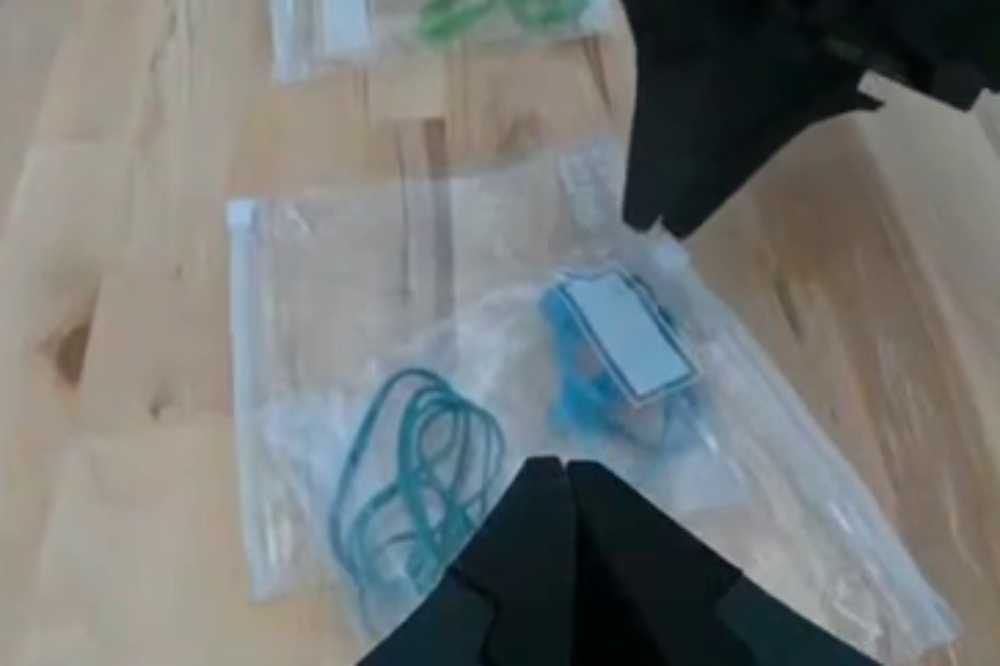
open gripper how much for the white label located at (632, 334) in centimetres?
2.4 centimetres.
Tell me how far into the scene the white label located at (632, 334) sits, measured from the camera.
(1) 15.5 centimetres
(2) 29.5 centimetres
(3) 8.1 centimetres
(2) 29.5 centimetres
